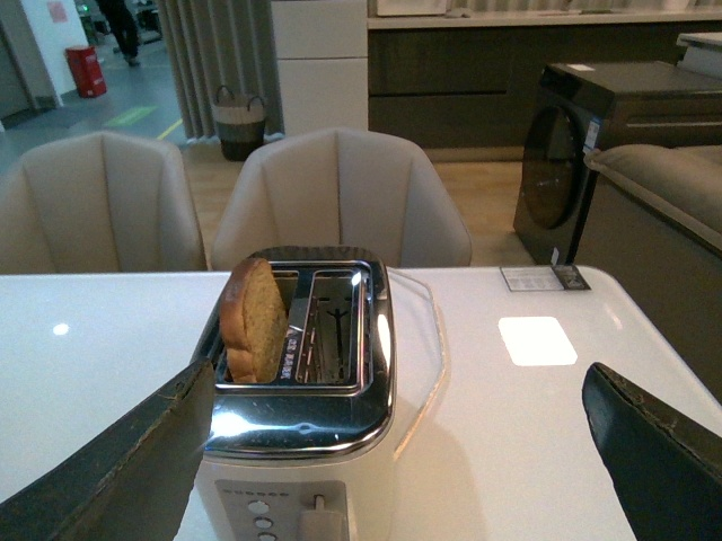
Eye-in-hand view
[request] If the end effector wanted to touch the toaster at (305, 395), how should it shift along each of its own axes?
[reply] 4.5 cm to the left, 14.4 cm down and 13.8 cm forward
